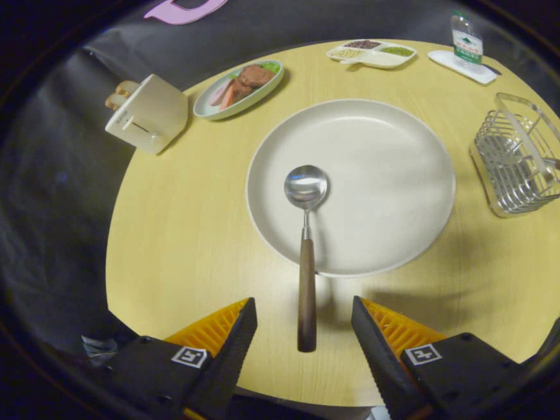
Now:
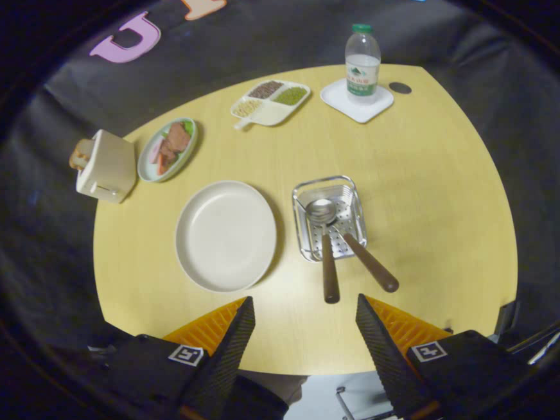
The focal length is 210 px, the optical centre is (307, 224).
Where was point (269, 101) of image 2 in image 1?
[374, 51]
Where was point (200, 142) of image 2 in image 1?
[286, 80]
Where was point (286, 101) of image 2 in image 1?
[395, 53]
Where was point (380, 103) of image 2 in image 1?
[487, 74]
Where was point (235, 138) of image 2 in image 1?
[340, 75]
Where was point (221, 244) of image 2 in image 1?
[339, 187]
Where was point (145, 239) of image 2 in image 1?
[186, 190]
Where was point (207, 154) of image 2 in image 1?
[300, 88]
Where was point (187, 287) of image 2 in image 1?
[253, 265]
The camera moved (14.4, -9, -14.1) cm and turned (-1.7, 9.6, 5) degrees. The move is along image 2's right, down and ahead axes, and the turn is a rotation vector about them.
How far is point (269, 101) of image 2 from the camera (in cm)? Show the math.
In image 1: (374, 51)
Lens distortion: too large to triangulate
Depth ≈ 40.6 cm
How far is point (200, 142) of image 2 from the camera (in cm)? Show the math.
In image 1: (286, 80)
Lens distortion: too large to triangulate
Depth ≈ 43.0 cm
